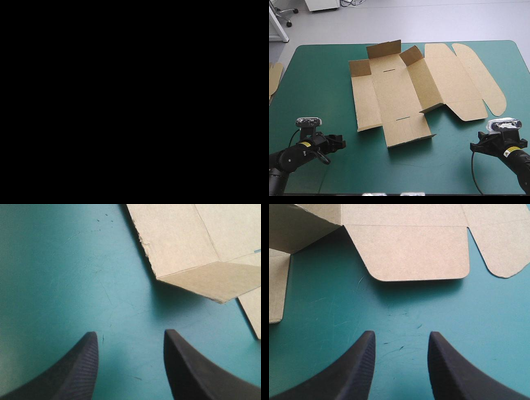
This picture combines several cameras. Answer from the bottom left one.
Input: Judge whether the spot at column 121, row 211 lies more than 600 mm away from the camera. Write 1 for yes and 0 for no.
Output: 0
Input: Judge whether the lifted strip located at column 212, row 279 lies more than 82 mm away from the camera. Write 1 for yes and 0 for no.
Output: 1
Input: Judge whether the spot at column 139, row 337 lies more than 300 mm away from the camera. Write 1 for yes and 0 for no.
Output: 0
